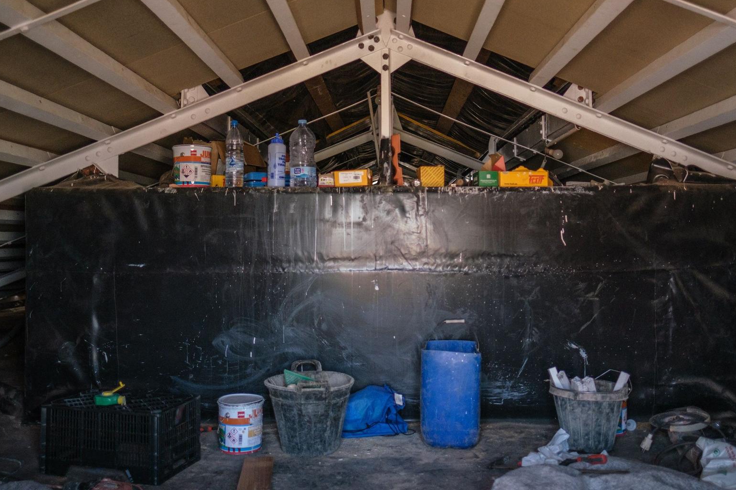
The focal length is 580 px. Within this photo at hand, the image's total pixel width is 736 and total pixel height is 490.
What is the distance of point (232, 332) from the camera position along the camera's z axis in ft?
11.3

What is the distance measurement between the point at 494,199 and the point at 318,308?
1.23 metres

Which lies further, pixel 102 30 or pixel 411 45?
pixel 411 45

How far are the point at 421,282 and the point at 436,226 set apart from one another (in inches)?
13.5

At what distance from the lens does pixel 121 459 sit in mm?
2715

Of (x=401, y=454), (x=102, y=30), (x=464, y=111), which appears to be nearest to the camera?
(x=102, y=30)

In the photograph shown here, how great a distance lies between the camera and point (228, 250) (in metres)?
3.45

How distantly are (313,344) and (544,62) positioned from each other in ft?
6.79

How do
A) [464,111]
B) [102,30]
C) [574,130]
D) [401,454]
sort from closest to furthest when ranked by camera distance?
[102,30] < [401,454] < [574,130] < [464,111]

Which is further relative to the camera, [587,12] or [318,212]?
[318,212]

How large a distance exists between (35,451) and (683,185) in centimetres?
388

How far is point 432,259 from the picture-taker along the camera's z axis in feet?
11.3

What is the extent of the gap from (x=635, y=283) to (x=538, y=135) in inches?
53.2

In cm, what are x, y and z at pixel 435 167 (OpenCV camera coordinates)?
(41, -48, 350)

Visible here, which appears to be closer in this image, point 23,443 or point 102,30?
point 102,30

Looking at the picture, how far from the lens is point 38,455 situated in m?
2.99

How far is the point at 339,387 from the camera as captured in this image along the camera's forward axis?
300 centimetres

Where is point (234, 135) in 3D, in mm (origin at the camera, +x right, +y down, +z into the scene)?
(-840, -694, 3662)

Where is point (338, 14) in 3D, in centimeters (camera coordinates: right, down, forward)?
(-17, -131, 322)

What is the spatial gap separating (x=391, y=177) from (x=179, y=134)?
1.72 metres

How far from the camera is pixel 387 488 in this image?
2579 mm

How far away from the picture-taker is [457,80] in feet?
13.4

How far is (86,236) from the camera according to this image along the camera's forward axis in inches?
135
